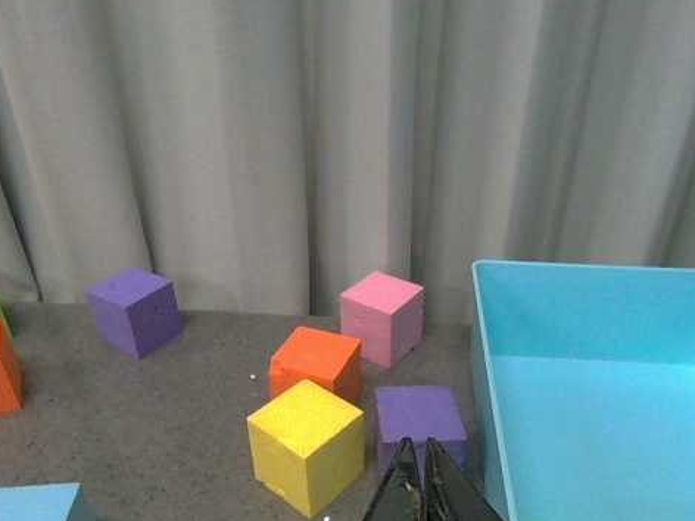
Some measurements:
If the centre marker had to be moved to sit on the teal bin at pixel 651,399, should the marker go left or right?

right

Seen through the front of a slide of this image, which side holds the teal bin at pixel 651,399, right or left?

right

